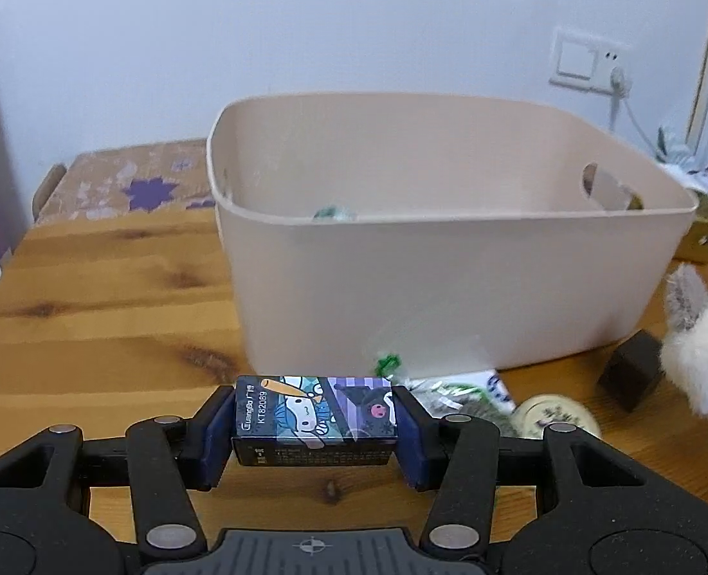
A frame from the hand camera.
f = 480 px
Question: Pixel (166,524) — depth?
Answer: 2.5 inches from the camera.

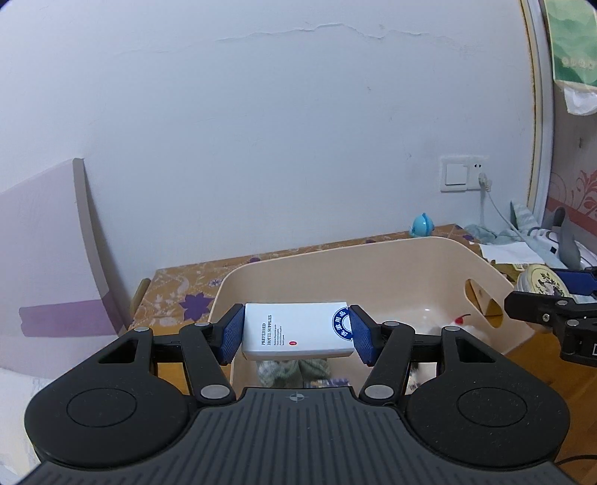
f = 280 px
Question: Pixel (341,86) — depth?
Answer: 18.7 inches from the camera.

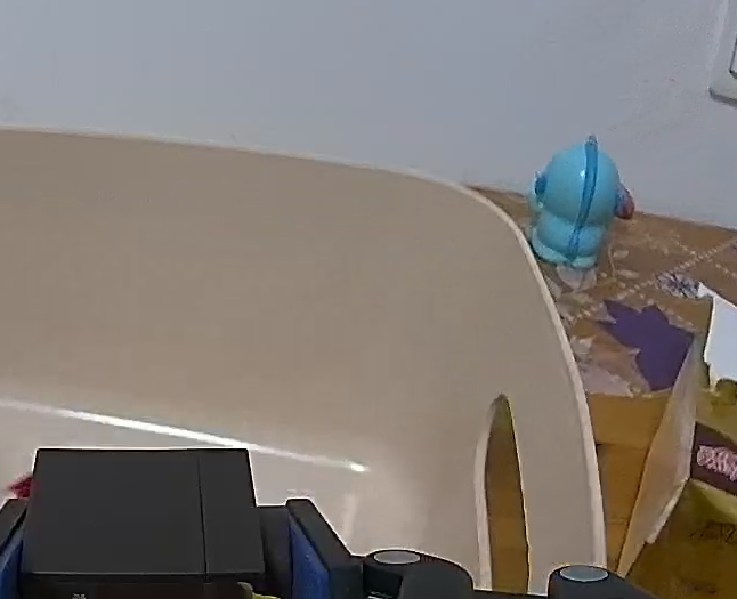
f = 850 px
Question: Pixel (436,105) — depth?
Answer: 20.5 inches from the camera.

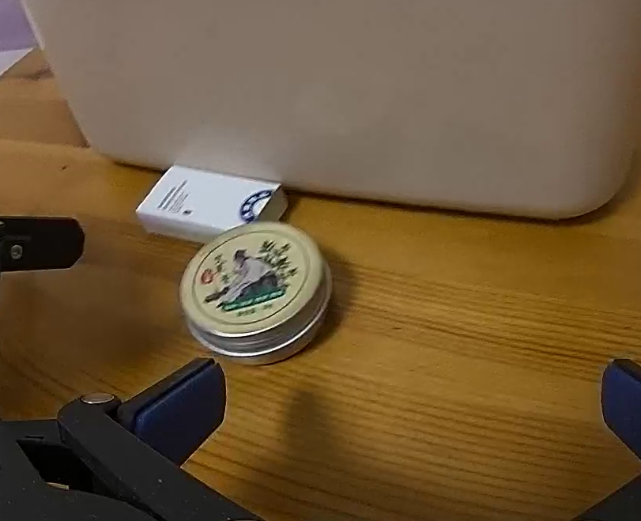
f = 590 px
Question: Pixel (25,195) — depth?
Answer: 12.3 inches from the camera.

